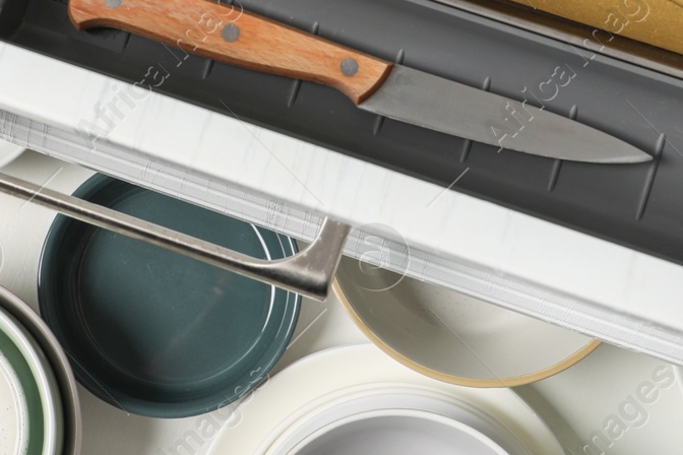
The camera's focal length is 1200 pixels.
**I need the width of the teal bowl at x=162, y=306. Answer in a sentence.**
That'd be about 109 millimetres.

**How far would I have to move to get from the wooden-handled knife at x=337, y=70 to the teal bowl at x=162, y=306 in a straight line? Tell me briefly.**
139 millimetres or so.

